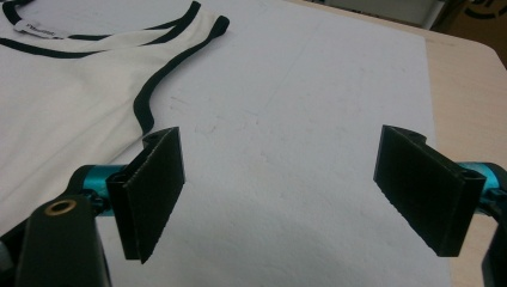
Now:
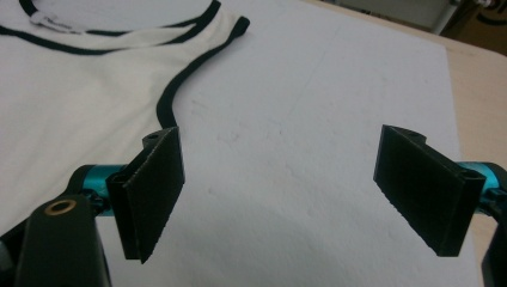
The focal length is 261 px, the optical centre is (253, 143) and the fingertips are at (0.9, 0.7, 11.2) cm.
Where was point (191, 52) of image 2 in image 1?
[171, 51]
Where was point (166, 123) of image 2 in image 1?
[144, 118]
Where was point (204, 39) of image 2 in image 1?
[184, 38]
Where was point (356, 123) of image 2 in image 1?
[333, 112]
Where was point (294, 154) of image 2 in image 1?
[270, 142]
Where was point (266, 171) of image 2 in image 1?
[241, 159]
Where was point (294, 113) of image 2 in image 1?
[271, 104]
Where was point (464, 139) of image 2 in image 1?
[442, 123]
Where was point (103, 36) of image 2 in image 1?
[85, 40]
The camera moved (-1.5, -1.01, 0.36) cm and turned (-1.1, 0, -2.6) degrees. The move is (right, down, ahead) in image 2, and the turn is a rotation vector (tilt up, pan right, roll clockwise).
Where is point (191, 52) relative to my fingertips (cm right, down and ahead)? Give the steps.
In image 1: (171, 51)
Lens distortion: small
Without the rotation = (171, 51) rotated by (1.1, 0, 2.6) degrees = (175, 42)
Disparity in x = 175 - 191 = -16 px
Pixels from centre = 175 - 253 = -78 px
Depth = (focal length · move right - pixels from centre · move ahead) / disparity = (261 · (-1.5) - (-78) · 0.36) / (-16) = (-391.5 - (-28.08)) / (-16) = -363.42 / (-16) = 22.7 cm
Right of the camera = (x - centre x) · depth / focal length = (191 - 253) · 22.7 / 261 = -5.4 cm
Down from the camera = (y - centre y) · depth / focal length = (52 - 143) · 22.7 / 261 = -7.9 cm
From the fingertips = (right, down, depth) - fingertips = (-5.4, -7.9, 22.7) - (0.9, 0.7, 11.2) = (-6.3, -8.6, 11.5) cm
Between the fingers? no
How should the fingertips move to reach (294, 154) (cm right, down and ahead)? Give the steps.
In image 1: (270, 142)
Lens distortion: small
Without the rotation = (270, 142) rotated by (1.1, 0, 2.6) degrees = (270, 138)
Disparity in x = 270 - 294 = -24 px
Pixels from centre = 270 - 253 = 17 px
Depth = (focal length · move right - pixels from centre · move ahead) / disparity = (261 · (-1.5) - 17 · 0.36) / (-24) = (-391.5 - 6.12) / (-24) = -397.62 / (-24) = 16.6 cm
Right of the camera = (x - centre x) · depth / focal length = (294 - 253) · 16.6 / 261 = 2.6 cm
Down from the camera = (y - centre y) · depth / focal length = (154 - 143) · 16.6 / 261 = 0.7 cm
From the fingertips = (right, down, depth) - fingertips = (2.6, 0.7, 16.6) - (0.9, 0.7, 11.2) = (1.7, 0.0, 5.4) cm
Between the fingers? no
